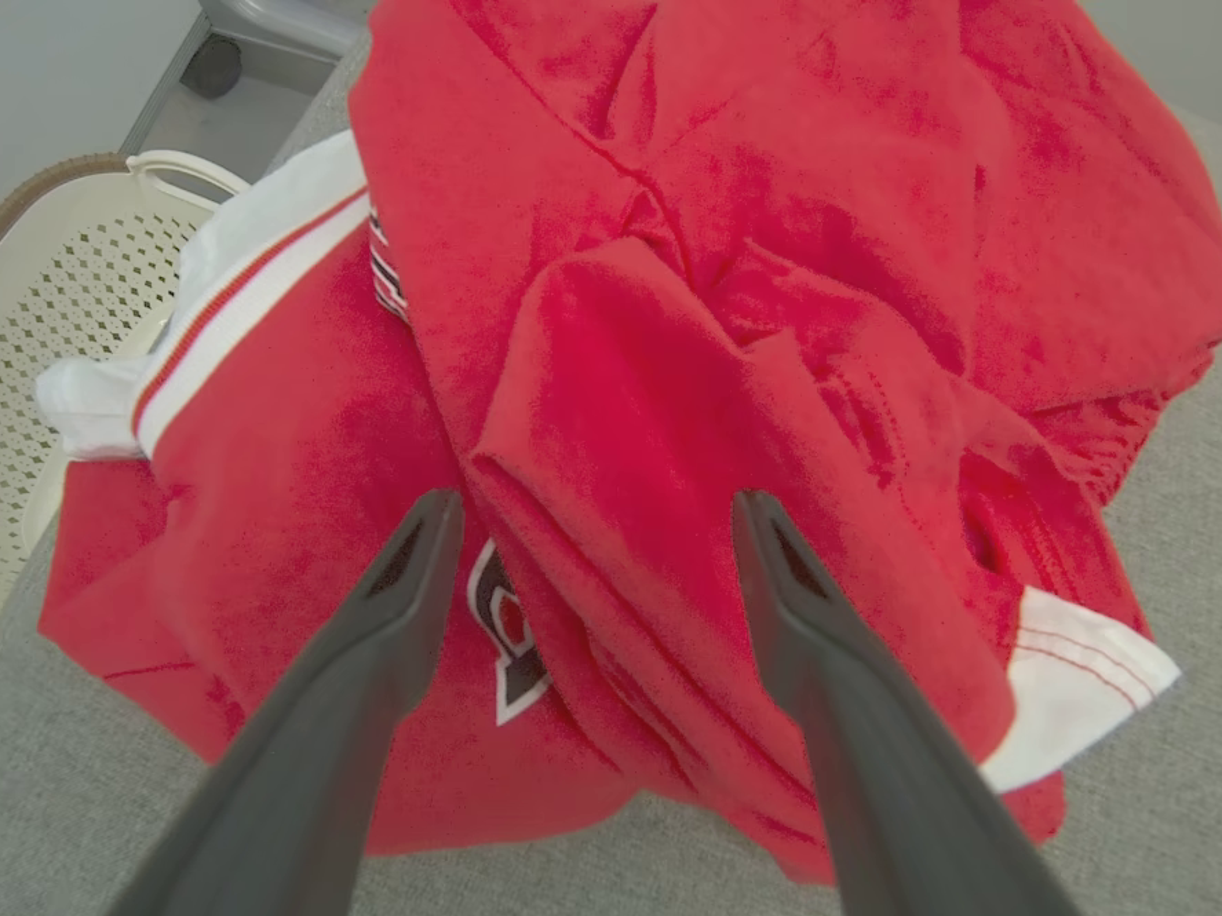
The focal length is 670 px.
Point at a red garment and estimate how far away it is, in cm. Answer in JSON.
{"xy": [795, 208], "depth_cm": 13.3}
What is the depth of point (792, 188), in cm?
13.3
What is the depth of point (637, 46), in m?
0.152
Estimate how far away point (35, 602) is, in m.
0.193
